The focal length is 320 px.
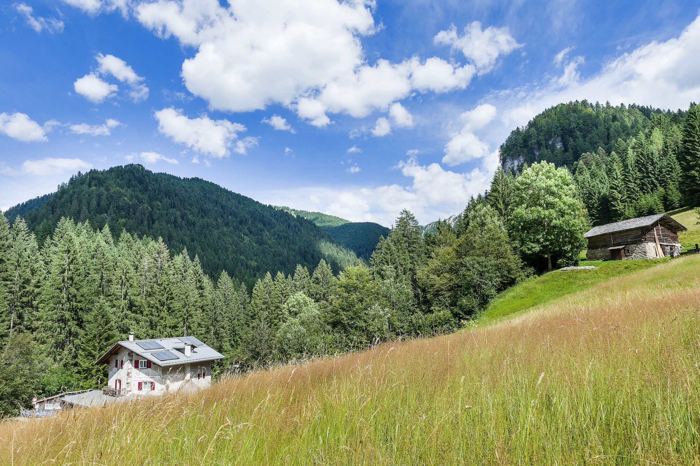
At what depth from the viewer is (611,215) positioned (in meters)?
69.1

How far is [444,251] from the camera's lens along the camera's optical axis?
40156 millimetres

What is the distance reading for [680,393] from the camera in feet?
8.53

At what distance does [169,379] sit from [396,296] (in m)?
39.4

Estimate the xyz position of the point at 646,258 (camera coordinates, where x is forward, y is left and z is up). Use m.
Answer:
(31.08, -28.73, -2.51)

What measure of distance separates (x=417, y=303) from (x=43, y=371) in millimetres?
45310

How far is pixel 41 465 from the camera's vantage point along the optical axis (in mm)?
2656

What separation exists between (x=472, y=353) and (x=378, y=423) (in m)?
2.91

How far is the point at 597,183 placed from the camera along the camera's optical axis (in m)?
78.6

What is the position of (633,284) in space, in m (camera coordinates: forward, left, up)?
(15.64, -13.83, -2.51)

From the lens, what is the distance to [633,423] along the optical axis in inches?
95.7

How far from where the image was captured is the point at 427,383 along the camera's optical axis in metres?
4.08

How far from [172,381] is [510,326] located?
7591 millimetres

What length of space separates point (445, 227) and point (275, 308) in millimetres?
39284

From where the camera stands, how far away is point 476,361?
4707 millimetres

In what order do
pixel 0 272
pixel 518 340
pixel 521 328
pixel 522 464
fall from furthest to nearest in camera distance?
pixel 0 272
pixel 521 328
pixel 518 340
pixel 522 464

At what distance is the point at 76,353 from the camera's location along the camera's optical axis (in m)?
41.5

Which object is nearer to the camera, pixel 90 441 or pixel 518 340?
pixel 90 441

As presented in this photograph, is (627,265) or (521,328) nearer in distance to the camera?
(521,328)

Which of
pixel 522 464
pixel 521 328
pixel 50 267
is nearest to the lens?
pixel 522 464

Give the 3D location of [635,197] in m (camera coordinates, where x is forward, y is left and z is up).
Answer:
(66.94, -59.62, 7.45)

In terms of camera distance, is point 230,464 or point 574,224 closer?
point 230,464

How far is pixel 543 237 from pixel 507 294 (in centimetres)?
902
